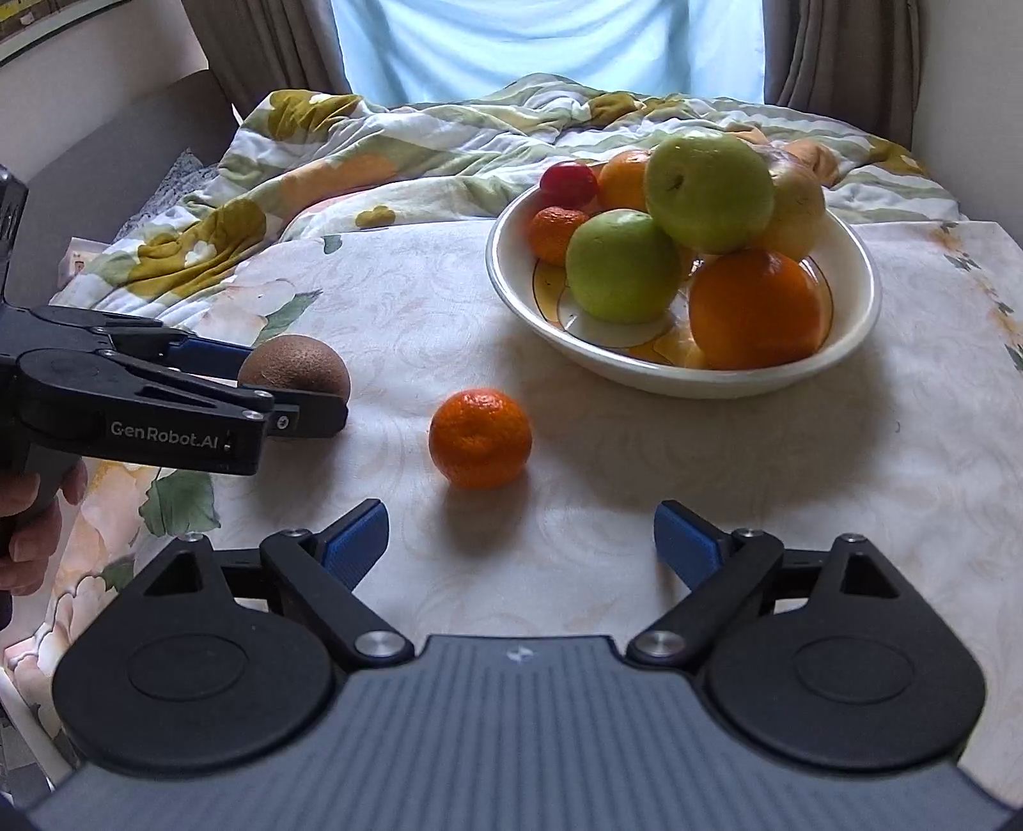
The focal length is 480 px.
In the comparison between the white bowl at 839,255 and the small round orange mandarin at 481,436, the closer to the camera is the small round orange mandarin.
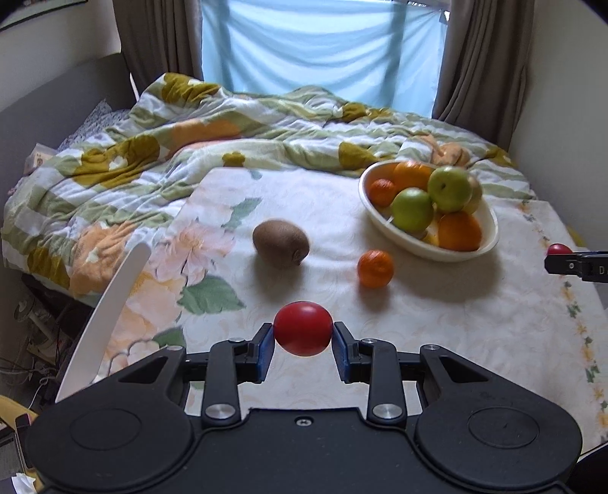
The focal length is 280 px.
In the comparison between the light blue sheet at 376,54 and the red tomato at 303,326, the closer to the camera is the red tomato.
